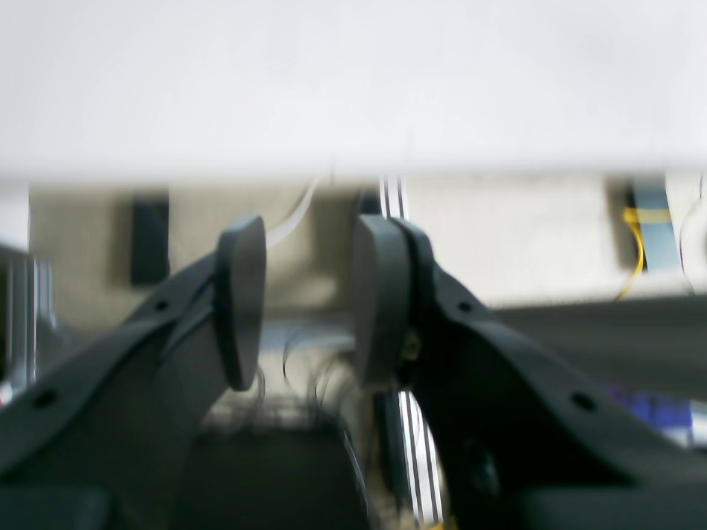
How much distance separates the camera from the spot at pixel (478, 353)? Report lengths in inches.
3.1 inches
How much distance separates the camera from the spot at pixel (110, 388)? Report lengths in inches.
2.4 inches
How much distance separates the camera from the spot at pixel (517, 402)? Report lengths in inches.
2.7 inches
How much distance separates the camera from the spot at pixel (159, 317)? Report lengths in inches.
3.1 inches
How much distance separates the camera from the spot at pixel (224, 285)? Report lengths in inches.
3.7 inches
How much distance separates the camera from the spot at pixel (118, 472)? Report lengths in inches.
2.5 inches
